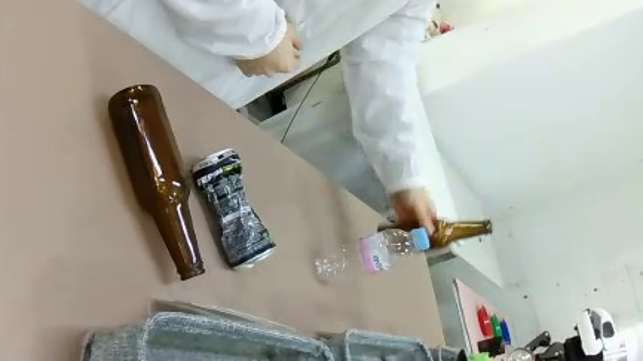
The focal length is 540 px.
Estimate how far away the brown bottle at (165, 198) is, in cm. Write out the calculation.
Physical size ≈ 19.2 cm
Endpoints: (128, 87), (191, 276)
Apparent size = √((191 − 128)² + (276 − 87)²) = 199 px
Distance = focal length × physical size ÷ apparent size = 540 × 19.2 ÷ 199 = 52.1 cm
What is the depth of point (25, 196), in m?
0.401
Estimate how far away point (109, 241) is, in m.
0.466
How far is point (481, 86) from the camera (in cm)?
240.2
